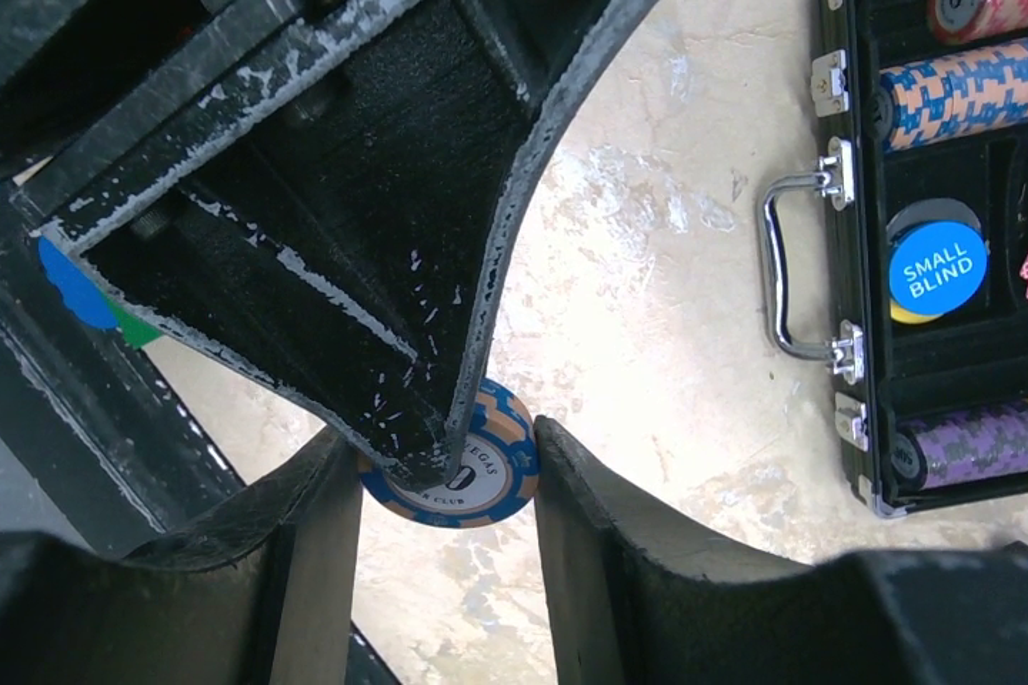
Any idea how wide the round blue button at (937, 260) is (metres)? about 0.050 m
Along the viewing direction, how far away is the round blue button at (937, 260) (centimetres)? about 32.3 cm
